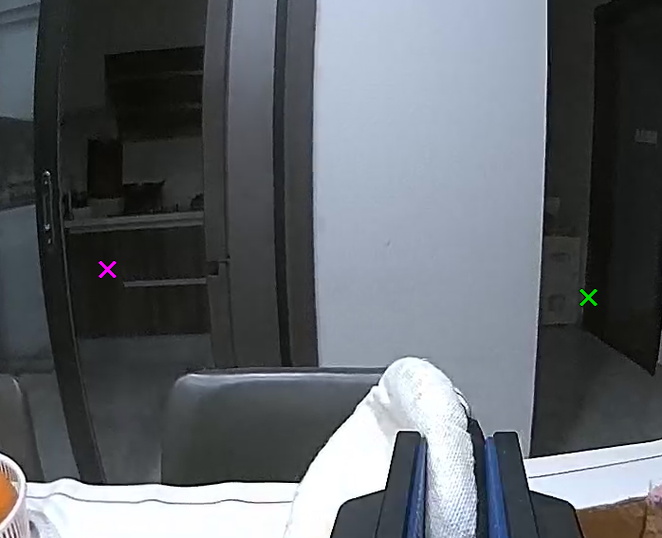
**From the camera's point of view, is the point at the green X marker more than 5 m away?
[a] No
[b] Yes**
a

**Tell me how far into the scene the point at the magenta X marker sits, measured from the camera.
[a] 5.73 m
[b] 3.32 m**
b

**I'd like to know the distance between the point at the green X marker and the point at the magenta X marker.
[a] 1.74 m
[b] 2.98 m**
b

